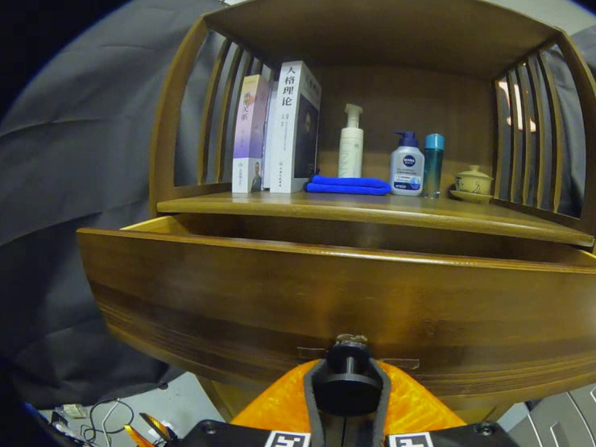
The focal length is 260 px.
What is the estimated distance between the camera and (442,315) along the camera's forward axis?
12.5 centimetres

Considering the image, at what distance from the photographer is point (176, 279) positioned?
0.561 feet

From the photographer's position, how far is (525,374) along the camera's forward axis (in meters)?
0.110

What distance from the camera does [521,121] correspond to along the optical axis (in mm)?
331

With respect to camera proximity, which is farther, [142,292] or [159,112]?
[159,112]

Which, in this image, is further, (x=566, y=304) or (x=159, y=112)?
(x=159, y=112)

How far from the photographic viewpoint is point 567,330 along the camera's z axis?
0.096m

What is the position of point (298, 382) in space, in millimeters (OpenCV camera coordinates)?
(-4, 88, 107)

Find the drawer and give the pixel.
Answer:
(364, 305)

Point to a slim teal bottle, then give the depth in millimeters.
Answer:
(433, 164), 430 millimeters

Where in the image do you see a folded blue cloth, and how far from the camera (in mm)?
(348, 185), 421 mm

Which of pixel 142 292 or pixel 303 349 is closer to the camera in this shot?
pixel 303 349

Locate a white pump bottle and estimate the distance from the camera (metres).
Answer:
[350,142], 0.462 metres

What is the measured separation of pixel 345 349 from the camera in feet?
0.429

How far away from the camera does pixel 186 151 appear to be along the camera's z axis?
0.788 m

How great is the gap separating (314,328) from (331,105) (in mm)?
564

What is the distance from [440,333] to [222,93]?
51.9 centimetres

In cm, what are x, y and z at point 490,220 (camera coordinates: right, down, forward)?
(18.7, -1.0, 21.0)

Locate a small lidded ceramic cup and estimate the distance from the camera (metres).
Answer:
(472, 181), 0.410 metres

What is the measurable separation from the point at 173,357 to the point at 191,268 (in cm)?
11.6

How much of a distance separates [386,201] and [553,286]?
24.0 cm

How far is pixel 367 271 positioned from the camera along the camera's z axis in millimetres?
134

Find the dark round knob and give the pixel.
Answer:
(347, 362)
